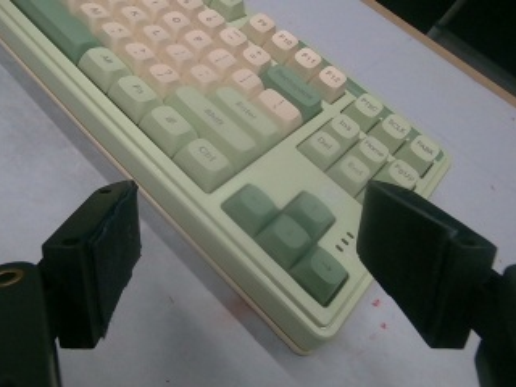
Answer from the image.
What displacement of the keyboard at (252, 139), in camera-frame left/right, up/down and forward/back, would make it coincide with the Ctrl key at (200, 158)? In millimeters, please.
23 to the left; 10 down; 14 back
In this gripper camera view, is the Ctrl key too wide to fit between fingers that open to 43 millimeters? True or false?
False.
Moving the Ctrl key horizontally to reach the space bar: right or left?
left
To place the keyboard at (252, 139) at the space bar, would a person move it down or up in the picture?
up
